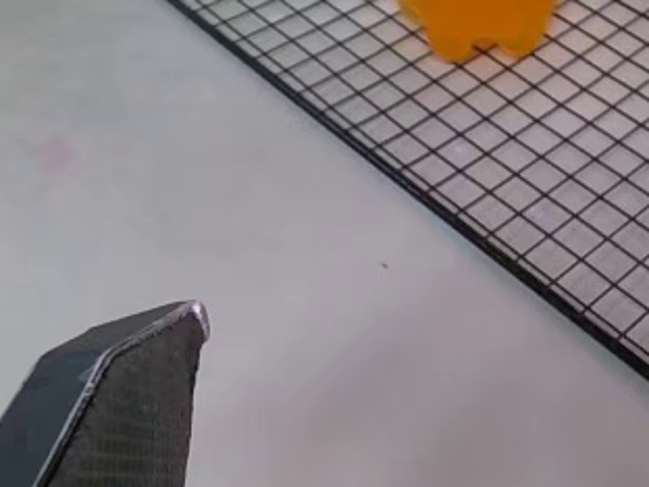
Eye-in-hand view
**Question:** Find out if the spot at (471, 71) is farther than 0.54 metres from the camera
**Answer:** no

